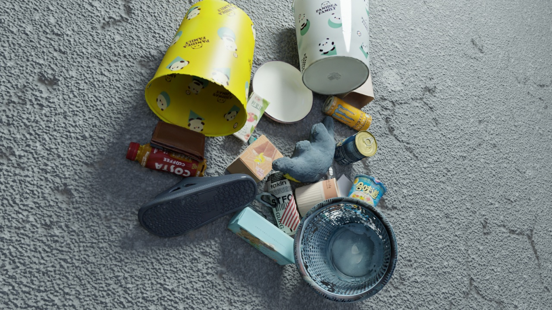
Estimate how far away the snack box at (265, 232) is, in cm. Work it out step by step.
Endpoints: (230, 218), (294, 262)
Physical size ≈ 18.5 cm
Apparent size = √((294 − 230)² + (262 − 218)²) = 78 px
Focal length ≈ 400 px
Depth = focal length × physical size / apparent size = 400 × 18.5 / 78 = 94.9 cm
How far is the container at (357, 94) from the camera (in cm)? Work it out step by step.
Endpoints: (336, 96), (370, 73)
Physical size ≈ 12.4 cm
Apparent size = √((370 − 336)² + (96 − 73)²) = 41 px
Depth = focal length × physical size / apparent size = 400 × 12.4 / 41 = 121.0 cm
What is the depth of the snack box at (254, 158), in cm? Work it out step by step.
Endpoints: (230, 173), (266, 137)
Physical size ≈ 12.7 cm
Apparent size = √((266 − 230)² + (173 − 137)²) = 51 px
Depth = focal length × physical size / apparent size = 400 × 12.7 / 51 = 99.6 cm
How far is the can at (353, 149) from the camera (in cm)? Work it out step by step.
Endpoints: (334, 156), (376, 140)
Physical size ≈ 12.8 cm
Apparent size = √((376 − 334)² + (156 − 140)²) = 45 px
Depth = focal length × physical size / apparent size = 400 × 12.8 / 45 = 113.8 cm
